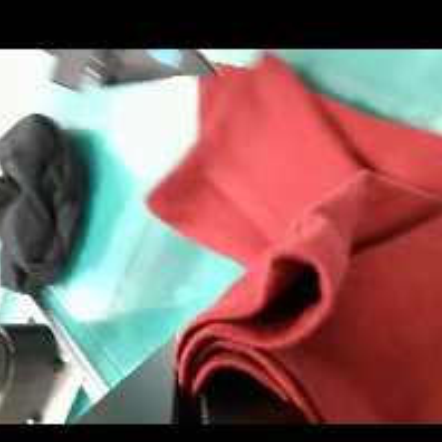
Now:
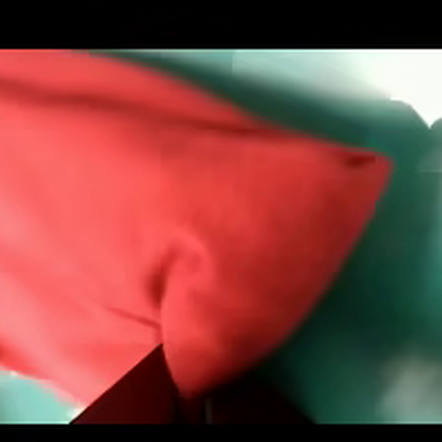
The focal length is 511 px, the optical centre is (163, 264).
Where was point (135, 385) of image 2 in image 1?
on the gripper
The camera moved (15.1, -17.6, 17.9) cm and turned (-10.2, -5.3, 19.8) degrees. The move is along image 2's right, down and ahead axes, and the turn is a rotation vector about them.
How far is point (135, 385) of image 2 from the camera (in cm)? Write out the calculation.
Same point in image 1: it moves with the camera, so can't triangulate
Depth by eye ≈ 12.3 cm
